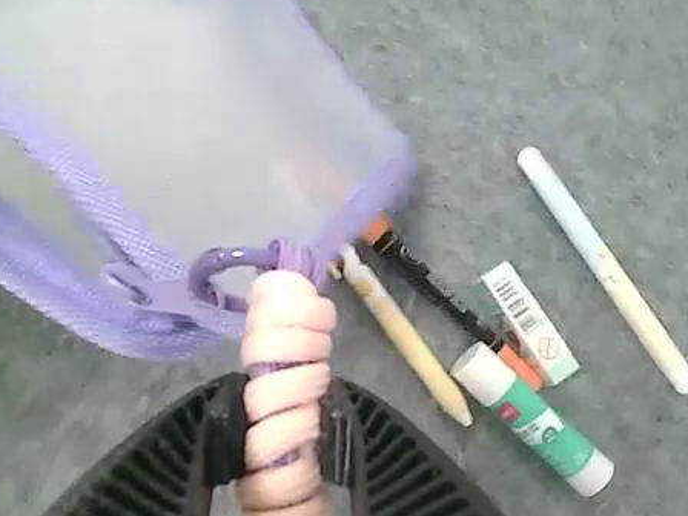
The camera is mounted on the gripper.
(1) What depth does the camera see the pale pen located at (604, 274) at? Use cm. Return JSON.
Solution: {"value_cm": 34.0}
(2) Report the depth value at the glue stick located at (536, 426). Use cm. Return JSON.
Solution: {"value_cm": 29.8}
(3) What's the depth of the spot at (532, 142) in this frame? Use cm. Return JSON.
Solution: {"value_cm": 36.3}
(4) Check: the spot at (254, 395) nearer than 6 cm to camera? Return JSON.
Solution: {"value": false}
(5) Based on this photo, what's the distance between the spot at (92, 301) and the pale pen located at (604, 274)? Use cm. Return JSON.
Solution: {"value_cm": 25.3}
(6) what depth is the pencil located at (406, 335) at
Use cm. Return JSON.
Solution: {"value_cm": 30.5}
